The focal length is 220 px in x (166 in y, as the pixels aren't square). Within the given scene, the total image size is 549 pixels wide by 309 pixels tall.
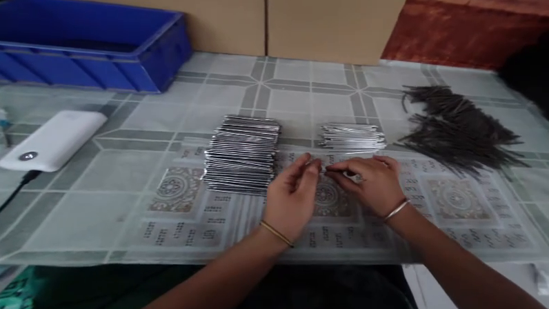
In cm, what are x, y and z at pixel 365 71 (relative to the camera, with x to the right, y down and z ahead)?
(27.9, -34.1, 60.7)

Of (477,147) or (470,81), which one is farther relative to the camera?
(470,81)

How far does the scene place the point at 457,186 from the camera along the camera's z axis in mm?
387

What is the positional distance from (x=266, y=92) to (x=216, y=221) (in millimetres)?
387

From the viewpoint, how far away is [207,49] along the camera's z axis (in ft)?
2.047

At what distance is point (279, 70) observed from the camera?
0.591 meters

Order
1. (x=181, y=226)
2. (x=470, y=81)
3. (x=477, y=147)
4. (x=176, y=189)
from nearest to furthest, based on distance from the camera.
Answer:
1. (x=181, y=226)
2. (x=176, y=189)
3. (x=477, y=147)
4. (x=470, y=81)

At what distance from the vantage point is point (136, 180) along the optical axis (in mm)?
397

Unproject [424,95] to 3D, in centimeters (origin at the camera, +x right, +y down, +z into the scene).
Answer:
(39.3, -20.4, 50.3)

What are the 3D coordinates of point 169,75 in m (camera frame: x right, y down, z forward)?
(-0.239, -0.247, 0.527)

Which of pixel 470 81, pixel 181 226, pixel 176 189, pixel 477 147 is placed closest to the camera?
pixel 181 226

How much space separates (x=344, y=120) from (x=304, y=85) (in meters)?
0.180

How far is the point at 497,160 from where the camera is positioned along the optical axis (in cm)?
41.8

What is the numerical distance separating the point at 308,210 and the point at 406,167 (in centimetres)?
27.7

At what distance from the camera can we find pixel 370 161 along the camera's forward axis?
1.034 ft

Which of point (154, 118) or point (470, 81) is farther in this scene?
point (470, 81)

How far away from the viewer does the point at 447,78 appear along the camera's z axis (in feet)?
1.987

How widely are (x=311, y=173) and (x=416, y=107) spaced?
436 millimetres

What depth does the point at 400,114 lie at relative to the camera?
1.645ft

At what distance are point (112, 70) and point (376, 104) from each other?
0.573 meters

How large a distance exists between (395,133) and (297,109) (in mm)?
235

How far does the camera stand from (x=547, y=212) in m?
0.364

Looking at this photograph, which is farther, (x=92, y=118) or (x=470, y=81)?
(x=470, y=81)
